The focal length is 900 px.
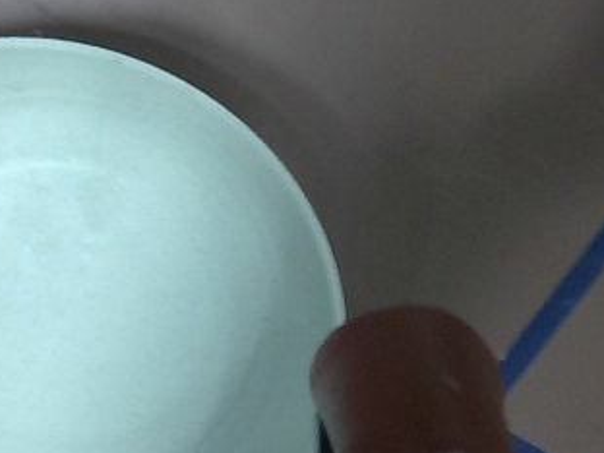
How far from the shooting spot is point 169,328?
0.319 m

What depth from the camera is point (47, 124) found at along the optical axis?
295 millimetres

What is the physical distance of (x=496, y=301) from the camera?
316mm

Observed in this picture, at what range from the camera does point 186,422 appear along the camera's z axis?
0.331 metres

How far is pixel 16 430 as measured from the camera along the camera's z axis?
334 mm

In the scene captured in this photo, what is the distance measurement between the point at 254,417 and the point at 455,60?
0.144 metres

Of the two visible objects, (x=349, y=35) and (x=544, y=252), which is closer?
(x=349, y=35)

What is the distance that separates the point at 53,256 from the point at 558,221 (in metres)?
0.174

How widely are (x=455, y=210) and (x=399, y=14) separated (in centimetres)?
7.0

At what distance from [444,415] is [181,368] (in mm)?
204

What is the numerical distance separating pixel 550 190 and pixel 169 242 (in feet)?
0.430

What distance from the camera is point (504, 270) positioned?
312 millimetres

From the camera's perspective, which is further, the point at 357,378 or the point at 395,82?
the point at 395,82

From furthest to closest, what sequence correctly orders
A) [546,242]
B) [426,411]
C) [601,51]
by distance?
[546,242] → [601,51] → [426,411]

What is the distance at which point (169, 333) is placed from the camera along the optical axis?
0.320 m

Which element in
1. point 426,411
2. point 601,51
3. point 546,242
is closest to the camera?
point 426,411

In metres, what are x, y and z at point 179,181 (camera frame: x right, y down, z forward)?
(-0.041, -0.015, 0.301)

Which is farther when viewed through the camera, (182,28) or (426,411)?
(182,28)

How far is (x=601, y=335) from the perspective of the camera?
31.9 centimetres

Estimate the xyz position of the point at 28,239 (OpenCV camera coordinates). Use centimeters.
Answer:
(-9.4, 0.4, 31.0)

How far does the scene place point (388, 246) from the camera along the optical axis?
31.1 cm

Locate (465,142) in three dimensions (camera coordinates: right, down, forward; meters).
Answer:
(0.055, -0.028, 0.298)

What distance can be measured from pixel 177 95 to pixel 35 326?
10.3 cm
